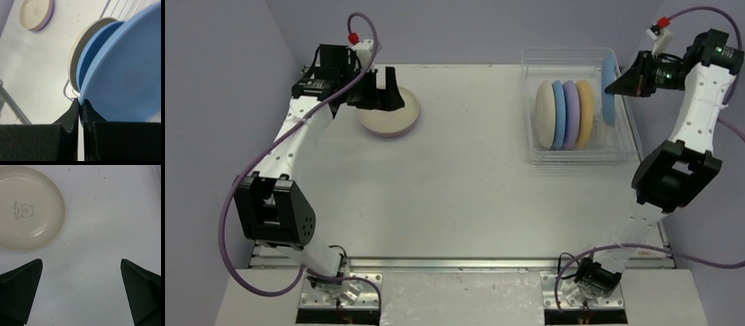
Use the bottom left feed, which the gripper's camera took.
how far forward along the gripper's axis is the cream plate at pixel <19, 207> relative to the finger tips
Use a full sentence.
Moving straight along its axis, the tool tip reaches the level of the cream plate at pixel <19, 207> after 0.203 meters.
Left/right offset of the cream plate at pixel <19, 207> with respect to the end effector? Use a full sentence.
Relative to the jaws, the side-to-side position of the cream plate at pixel <19, 207> is 0.160 meters left.
